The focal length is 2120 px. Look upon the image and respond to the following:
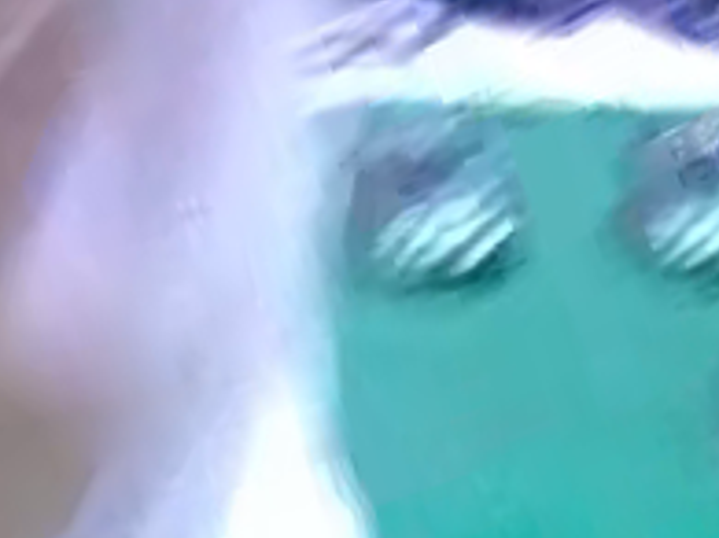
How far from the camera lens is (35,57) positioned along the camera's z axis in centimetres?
22.2

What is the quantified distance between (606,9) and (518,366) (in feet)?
1.17

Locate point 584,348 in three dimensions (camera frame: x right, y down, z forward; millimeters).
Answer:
(77, 27, 732)

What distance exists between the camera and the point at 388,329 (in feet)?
2.40

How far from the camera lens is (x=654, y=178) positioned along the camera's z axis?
2.715ft

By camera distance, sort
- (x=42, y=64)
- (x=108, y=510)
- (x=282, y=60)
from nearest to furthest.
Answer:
(x=42, y=64)
(x=108, y=510)
(x=282, y=60)

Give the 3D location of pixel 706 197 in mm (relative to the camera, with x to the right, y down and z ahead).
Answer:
(132, -27, 816)

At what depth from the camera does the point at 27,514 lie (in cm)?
24.9

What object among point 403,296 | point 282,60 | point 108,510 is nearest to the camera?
point 108,510

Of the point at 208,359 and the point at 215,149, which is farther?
the point at 215,149

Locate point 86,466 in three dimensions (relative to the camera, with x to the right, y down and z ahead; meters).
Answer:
(-0.032, 0.023, 0.248)

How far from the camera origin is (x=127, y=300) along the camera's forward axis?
0.24 metres

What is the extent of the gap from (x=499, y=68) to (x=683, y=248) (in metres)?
0.23

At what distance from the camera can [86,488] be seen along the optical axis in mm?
250

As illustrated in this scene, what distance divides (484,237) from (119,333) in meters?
0.55

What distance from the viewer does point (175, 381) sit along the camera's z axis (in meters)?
0.26

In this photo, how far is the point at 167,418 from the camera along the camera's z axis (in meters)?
0.26

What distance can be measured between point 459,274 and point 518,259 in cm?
2.6

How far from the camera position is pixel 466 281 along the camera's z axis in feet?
2.52

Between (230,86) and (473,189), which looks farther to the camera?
(230,86)

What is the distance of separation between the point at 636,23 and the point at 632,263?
26.3cm

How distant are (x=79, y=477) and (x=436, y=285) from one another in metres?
0.52
